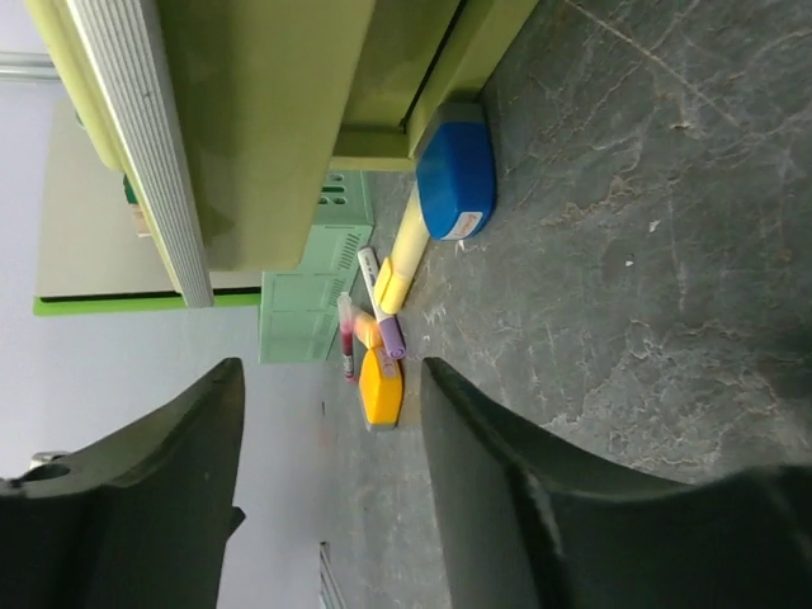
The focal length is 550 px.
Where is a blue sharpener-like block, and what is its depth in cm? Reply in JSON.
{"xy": [454, 157], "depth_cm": 23.4}
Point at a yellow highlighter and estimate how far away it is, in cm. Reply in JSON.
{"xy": [379, 368], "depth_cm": 37.5}
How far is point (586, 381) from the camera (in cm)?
17.5
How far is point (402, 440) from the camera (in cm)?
38.1
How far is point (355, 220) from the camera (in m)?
0.452
